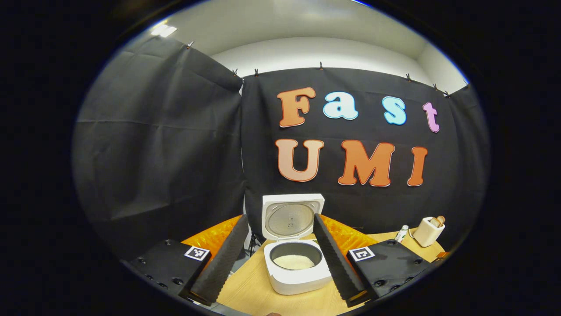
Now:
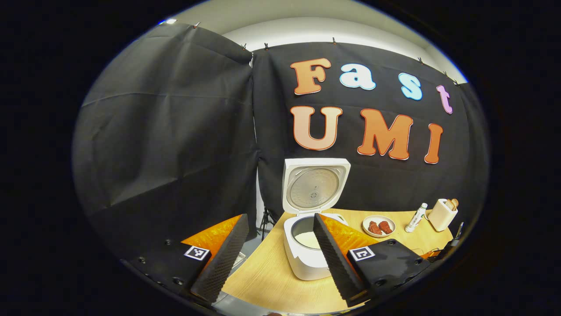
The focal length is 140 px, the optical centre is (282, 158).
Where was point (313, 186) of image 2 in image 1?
[290, 218]
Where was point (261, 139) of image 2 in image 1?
[247, 169]
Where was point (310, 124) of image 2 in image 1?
[294, 157]
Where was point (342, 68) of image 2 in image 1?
[327, 98]
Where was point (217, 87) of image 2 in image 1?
[207, 119]
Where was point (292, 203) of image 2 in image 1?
[272, 232]
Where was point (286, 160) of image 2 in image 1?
[264, 197]
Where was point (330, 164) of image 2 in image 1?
[305, 200]
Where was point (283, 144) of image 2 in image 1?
[269, 175]
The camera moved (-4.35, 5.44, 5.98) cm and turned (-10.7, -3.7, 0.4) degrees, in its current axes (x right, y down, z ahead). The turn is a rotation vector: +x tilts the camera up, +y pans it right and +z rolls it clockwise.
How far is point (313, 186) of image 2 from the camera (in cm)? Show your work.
Match in image 1: (290, 218)
Lens distortion: too large to triangulate
Depth by eye ≈ 44.3 cm
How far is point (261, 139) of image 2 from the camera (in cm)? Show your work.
Match in image 1: (247, 169)
Lens distortion: small
With the camera's turn undone = (247, 169) rotated by (10.7, 3.7, -0.4) degrees = (256, 143)
Disparity in x = 256 − 261 = -5 px, too small to triangulate
Depth by eye ≈ 101.4 cm
